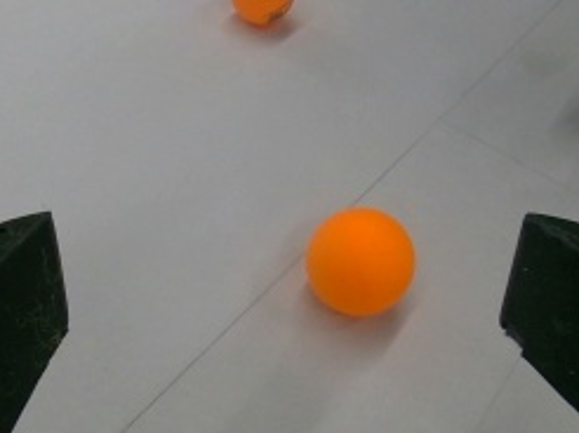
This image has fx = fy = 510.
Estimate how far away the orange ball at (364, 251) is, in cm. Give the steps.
Physical size ≈ 3.9 cm
Opposite edges: (336, 309), (384, 213)
Apparent size = √((384 − 336)² + (309 − 213)²) = 107 px
Depth = focal length × physical size ÷ apparent size = 510 × 3.9 ÷ 107 = 18.6 cm
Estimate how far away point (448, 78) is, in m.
0.296
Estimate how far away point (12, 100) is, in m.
0.262
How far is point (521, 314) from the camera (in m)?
0.091
